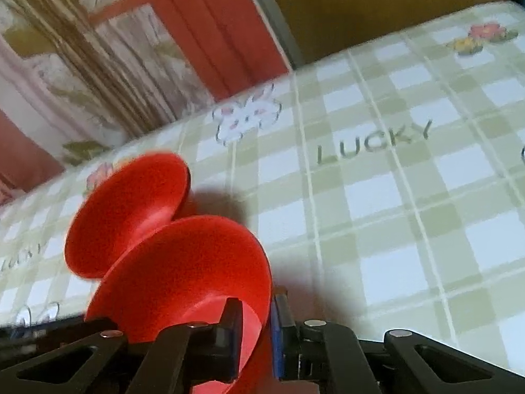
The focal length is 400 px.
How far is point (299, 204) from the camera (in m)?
0.284
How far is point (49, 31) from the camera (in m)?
0.406
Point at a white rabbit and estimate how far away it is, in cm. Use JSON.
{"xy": [235, 117], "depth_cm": 40.6}
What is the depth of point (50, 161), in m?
0.581
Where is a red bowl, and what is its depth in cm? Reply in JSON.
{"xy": [179, 277], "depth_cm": 22.1}
